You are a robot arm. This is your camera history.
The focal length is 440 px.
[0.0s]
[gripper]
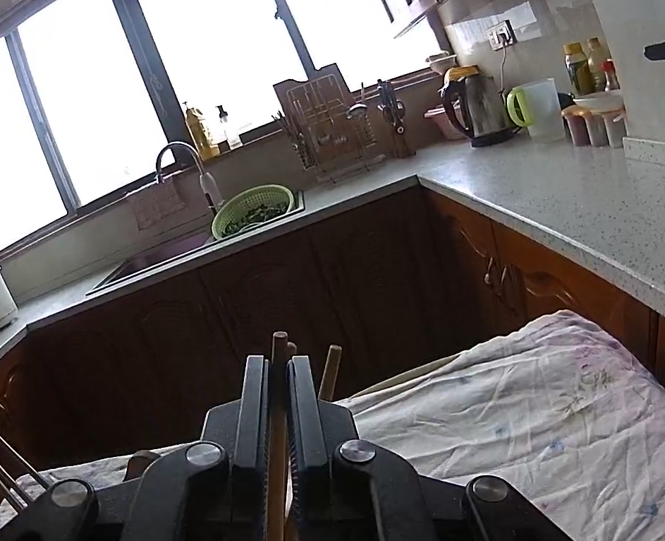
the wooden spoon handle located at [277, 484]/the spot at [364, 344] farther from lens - the spot at [364, 344]
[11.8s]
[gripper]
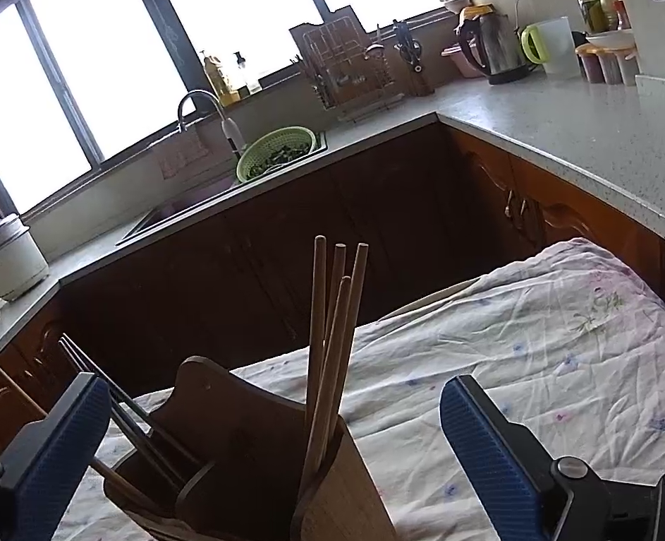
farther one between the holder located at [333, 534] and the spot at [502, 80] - the spot at [502, 80]
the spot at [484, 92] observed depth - 118 cm
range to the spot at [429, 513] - 28 cm
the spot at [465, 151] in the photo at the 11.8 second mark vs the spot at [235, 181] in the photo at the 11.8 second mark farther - the spot at [235, 181] in the photo at the 11.8 second mark
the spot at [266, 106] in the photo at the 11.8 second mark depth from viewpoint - 168 cm
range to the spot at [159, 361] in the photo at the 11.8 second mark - 155 cm
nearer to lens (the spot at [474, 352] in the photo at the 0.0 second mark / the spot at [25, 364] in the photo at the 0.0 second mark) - the spot at [474, 352] in the photo at the 0.0 second mark
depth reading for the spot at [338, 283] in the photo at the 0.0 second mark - 132 cm
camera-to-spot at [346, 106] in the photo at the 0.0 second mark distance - 157 cm
